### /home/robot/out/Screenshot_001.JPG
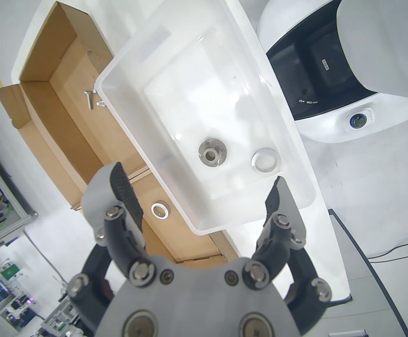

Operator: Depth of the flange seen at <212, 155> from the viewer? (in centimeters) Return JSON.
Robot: {"estimate_cm": 29.0}
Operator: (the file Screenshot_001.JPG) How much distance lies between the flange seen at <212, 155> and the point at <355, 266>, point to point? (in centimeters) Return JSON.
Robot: {"estimate_cm": 161.8}
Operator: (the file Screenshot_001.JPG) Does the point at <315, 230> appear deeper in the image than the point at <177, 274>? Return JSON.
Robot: {"estimate": true}
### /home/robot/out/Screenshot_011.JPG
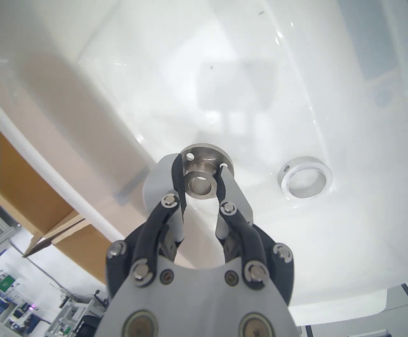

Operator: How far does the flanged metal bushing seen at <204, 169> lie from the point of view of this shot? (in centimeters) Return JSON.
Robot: {"estimate_cm": 12.7}
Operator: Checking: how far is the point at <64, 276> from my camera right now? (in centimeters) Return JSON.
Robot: {"estimate_cm": 249.2}
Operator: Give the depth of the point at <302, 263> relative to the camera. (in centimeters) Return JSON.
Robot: {"estimate_cm": 23.1}
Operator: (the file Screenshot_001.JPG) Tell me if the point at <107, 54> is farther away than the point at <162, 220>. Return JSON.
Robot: {"estimate": false}
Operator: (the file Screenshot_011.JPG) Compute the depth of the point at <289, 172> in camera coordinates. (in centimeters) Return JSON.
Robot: {"estimate_cm": 15.5}
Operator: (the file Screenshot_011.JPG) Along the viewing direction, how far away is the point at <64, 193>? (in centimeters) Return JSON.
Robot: {"estimate_cm": 10.7}
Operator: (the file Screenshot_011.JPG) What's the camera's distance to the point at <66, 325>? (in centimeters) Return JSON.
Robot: {"estimate_cm": 260.3}
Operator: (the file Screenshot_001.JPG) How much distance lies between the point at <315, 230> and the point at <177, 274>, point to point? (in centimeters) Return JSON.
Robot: {"estimate_cm": 36.0}
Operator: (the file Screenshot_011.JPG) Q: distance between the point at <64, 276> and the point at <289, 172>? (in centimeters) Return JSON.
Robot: {"estimate_cm": 388.9}
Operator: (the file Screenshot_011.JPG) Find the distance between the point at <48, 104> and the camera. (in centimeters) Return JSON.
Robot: {"estimate_cm": 11.8}
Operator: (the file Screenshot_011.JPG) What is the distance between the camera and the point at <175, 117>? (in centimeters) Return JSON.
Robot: {"estimate_cm": 16.5}
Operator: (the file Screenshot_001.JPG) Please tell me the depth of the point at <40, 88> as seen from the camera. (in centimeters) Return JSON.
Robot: {"estimate_cm": 33.4}
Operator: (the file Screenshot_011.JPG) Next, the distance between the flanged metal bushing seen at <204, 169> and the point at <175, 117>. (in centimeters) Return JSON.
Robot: {"estimate_cm": 7.3}
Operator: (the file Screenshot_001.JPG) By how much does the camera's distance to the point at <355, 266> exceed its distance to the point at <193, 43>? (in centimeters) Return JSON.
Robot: {"estimate_cm": 82.3}
